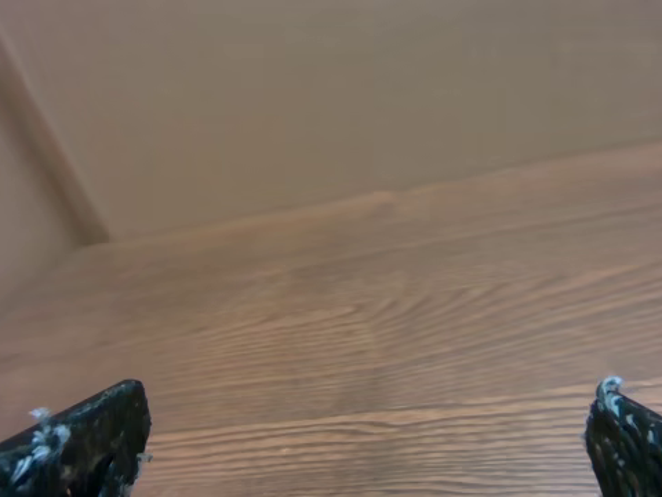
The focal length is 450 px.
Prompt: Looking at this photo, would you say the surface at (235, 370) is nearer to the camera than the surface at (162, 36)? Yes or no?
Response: yes

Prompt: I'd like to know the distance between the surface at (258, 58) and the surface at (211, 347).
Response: 14.0 in

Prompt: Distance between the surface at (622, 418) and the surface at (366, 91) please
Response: 21.0 in

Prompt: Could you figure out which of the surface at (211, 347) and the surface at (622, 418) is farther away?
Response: the surface at (211, 347)

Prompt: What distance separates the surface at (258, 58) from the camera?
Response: 22.1 in

